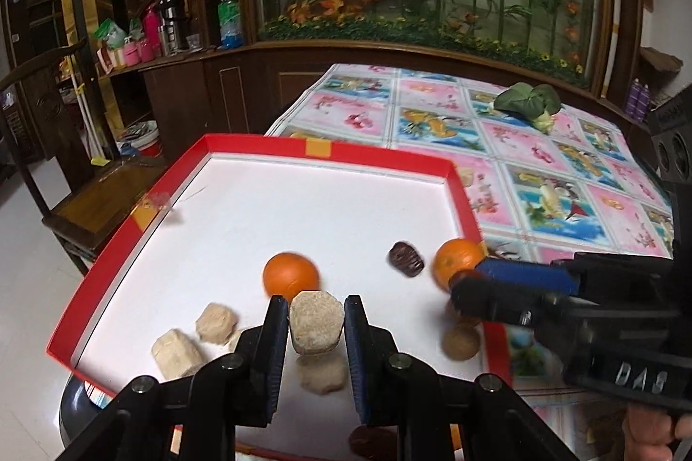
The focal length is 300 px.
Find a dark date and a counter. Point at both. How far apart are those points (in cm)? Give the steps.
Dark date: pixel (407, 259), depth: about 19.2 cm
Counter: pixel (563, 169), depth: about 32.2 cm
Offset across the image: about 31.6 cm
Depth offset = 32.2 - 19.2 = 13.0 cm
Distance = sqrt(offset across the image^2 + depth offset^2) = sqrt(31.6^2 + 13.0^2) = 34.2 cm
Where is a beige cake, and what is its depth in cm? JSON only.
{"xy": [317, 328], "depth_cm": 11.1}
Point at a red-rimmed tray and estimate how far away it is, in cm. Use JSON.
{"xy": [458, 189], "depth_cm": 24.6}
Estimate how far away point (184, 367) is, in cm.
12.6
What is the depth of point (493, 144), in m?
0.369
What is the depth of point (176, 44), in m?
1.339
